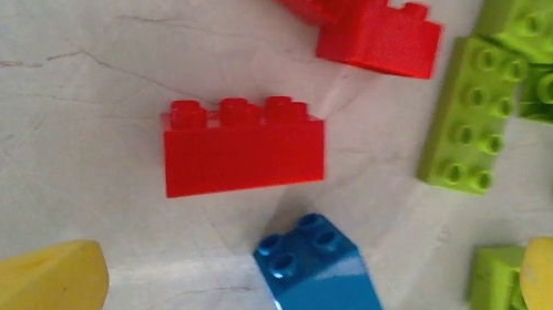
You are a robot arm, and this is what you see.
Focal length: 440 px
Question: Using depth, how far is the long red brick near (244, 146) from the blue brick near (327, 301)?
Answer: approximately 2.3 inches

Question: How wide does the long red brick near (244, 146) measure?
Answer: approximately 1.1 inches

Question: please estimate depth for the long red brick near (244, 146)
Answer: approximately 4.9 inches

